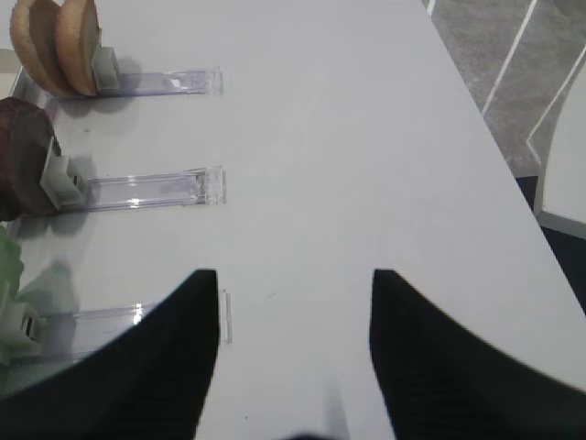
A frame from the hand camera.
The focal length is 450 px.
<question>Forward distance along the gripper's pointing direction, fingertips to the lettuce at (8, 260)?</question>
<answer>Still 16.7 centimeters.</answer>
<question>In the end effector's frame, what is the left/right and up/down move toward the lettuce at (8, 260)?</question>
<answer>You'd move 19.3 centimeters left and 7.9 centimeters down.</answer>
